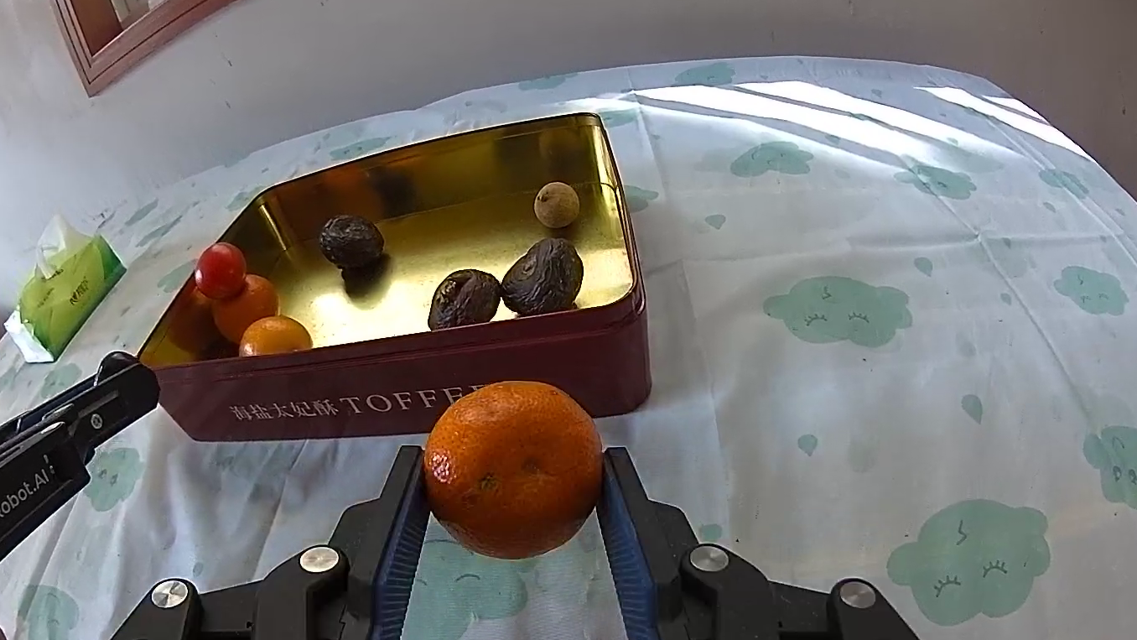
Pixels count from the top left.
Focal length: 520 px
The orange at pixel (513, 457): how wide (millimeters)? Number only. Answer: 38
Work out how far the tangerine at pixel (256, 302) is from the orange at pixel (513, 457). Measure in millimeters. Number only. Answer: 216
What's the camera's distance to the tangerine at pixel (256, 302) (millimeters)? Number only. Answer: 261
